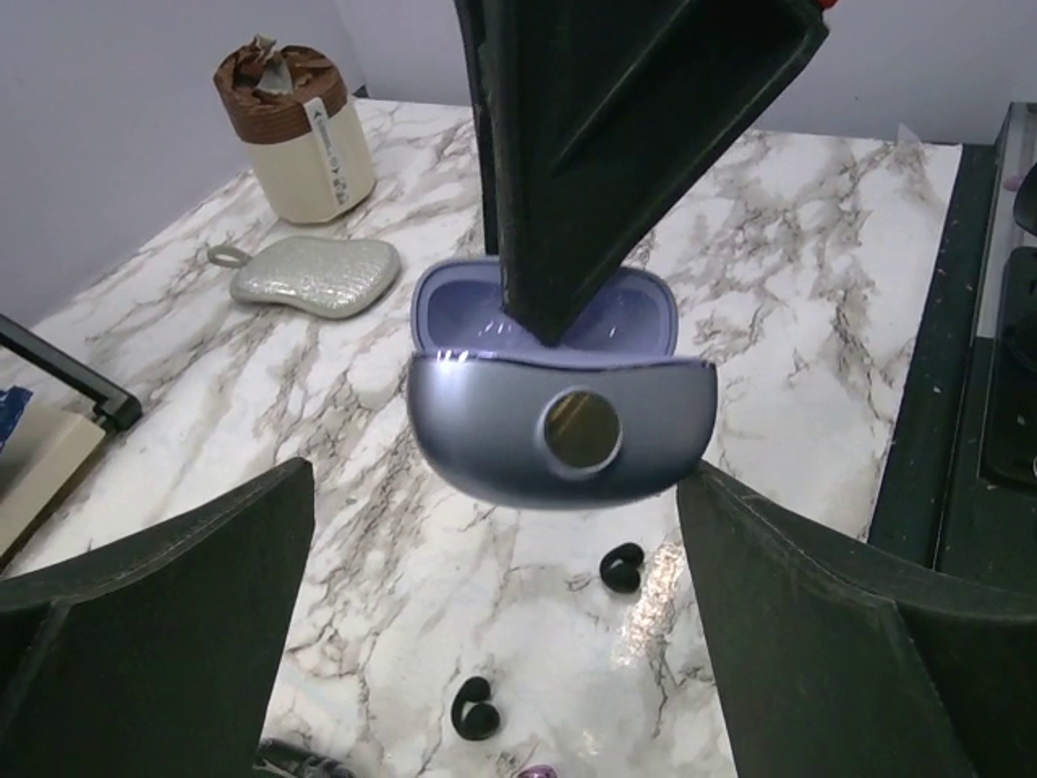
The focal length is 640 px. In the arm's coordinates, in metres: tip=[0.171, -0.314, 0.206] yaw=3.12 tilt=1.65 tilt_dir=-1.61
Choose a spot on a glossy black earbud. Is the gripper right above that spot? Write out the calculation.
Glossy black earbud: pixel (477, 725)
Going straight down, the gripper lands at: (495, 476)
Error right in the image ≈ -0.048 m
Error up in the image ≈ 0.003 m
Image right, in the arm's axes = (cos(yaw), sin(yaw)) = (cos(3.12), sin(3.12)) = (-1.000, 0.022)
Image up, in the arm's axes = (-sin(yaw), cos(yaw)) = (-0.022, -1.000)
Move = error right · image right + error up · image up = -0.048 · (-1.000, 0.022) + 0.003 · (-0.022, -1.000) = (0.048, -0.004) m
New position = tip + move = (0.171, -0.314) + (0.048, -0.004) = (0.219, -0.318) m
Distance to move = √(0.048² + (-0.004)²) = 0.048 m
Lined up (within 0.02 m)? 0.048 ≥ 0.02, so no
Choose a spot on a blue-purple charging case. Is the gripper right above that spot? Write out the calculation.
Blue-purple charging case: pixel (498, 401)
Going straight down, the gripper lands at: (495, 476)
Error right in the image ≈ 0.008 m
Error up in the image ≈ -0.011 m (measured parallel to the ground, though from here the point appears above the landing spot)
Image right, in the arm's axes = (cos(yaw), sin(yaw)) = (cos(3.12), sin(3.12)) = (-1.000, 0.022)
Image up, in the arm's axes = (-sin(yaw), cos(yaw)) = (-0.022, -1.000)
Move = error right · image right + error up · image up = 0.008 · (-1.000, 0.022) + (-0.011) · (-0.022, -1.000) = (-0.008, 0.011) m
New position = tip + move = (0.171, -0.314) + (-0.008, 0.011) = (0.163, -0.303) m
Distance to move = √((-0.008)² + 0.011²) = 0.014 m
Lined up (within 0.02 m)? 0.014 < 0.02, so yes
